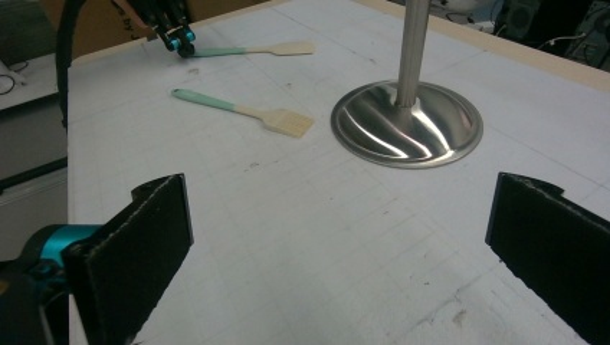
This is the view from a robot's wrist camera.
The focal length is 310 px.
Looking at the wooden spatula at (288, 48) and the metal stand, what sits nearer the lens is the metal stand.
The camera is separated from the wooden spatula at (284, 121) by 13in.
